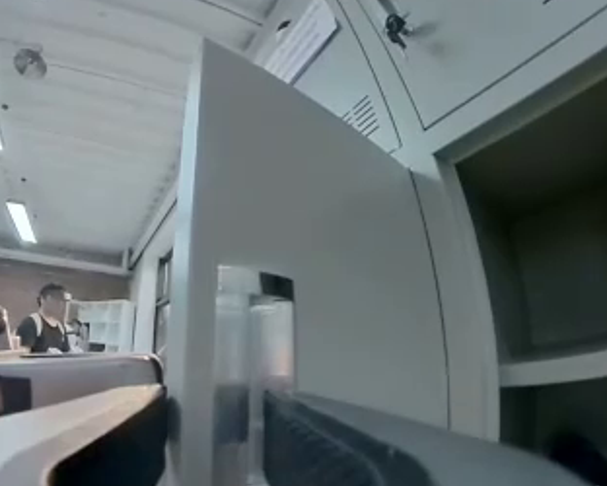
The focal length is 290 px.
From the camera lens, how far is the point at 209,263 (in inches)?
4.06

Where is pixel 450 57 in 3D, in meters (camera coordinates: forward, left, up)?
(0.293, -0.169, 0.197)

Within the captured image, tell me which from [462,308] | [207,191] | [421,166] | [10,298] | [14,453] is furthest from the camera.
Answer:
[10,298]

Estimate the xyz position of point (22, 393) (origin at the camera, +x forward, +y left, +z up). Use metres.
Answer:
(0.081, 0.119, -0.069)

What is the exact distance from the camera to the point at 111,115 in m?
1.83

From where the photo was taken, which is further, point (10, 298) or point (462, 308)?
point (10, 298)

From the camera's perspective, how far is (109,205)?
2.97 meters

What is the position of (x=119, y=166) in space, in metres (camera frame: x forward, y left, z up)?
(2.394, 1.727, 0.769)

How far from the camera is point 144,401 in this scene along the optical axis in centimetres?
7.6

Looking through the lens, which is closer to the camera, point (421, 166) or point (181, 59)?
point (421, 166)

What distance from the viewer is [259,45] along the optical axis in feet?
4.87

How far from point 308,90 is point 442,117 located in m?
0.28

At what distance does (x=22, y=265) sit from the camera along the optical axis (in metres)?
3.31

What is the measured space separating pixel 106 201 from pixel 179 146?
54.40 inches

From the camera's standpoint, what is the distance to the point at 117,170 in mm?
2434

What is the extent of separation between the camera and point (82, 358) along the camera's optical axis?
104 mm

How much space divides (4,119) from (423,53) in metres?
2.85

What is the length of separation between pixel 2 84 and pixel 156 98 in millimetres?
1184

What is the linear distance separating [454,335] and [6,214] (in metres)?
4.60

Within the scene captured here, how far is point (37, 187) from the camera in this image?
2.35 metres

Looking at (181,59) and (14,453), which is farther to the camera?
(181,59)

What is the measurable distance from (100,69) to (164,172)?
1.27 meters

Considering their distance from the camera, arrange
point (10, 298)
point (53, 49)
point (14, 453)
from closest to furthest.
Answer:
point (14, 453) < point (53, 49) < point (10, 298)
